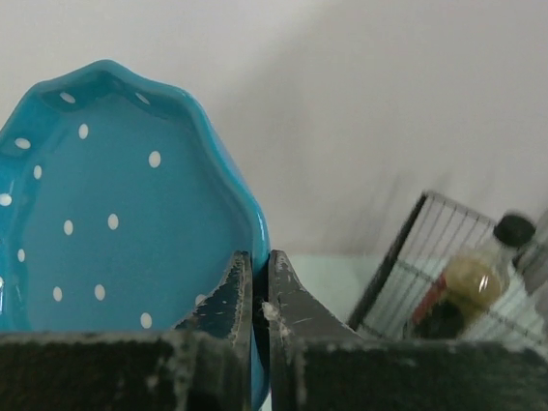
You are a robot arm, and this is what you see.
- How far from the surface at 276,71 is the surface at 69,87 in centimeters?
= 31.3
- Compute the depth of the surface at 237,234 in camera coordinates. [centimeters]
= 15.5
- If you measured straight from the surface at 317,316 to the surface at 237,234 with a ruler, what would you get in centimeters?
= 7.2
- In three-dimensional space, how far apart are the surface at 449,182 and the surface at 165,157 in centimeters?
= 54.2
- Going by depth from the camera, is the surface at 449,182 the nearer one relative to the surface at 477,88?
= No
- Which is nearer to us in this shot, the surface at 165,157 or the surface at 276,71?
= surface at 165,157
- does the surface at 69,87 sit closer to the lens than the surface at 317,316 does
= No
